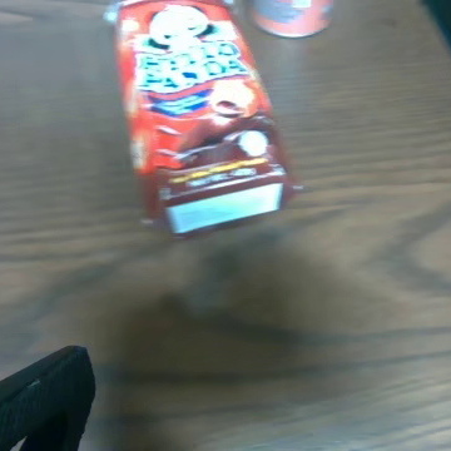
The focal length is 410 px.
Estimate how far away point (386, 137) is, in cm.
26.4
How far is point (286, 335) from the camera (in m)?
0.21
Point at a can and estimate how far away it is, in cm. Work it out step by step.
Position in the image: (277, 19)
Edges: (253, 18), (330, 18)
Size in pixels = 330 − 253 = 77 px
Actual size ≈ 5.5 cm
Distance = focal length × actual size ÷ size in pixels = 410 × 5.5 ÷ 77 = 29.3 cm
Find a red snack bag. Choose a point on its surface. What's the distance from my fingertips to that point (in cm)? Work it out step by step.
Where the fingertips would meet: pixel (271, 368), depth ≈ 9.5 cm
Red snack bag: pixel (207, 152), depth ≈ 19.6 cm
Ahead = object depth − fingertip depth = 19.6 − 9.5 = 10.1 cm
Right of the fingertips ≈ -3.2 cm
Down from the fingertips ≈ -6.9 cm
Total distance = √(ahead² + right² + down²) = √(10.1² + (-3.2)² + (-6.9)²) = 12.6 cm
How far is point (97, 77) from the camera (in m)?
0.26
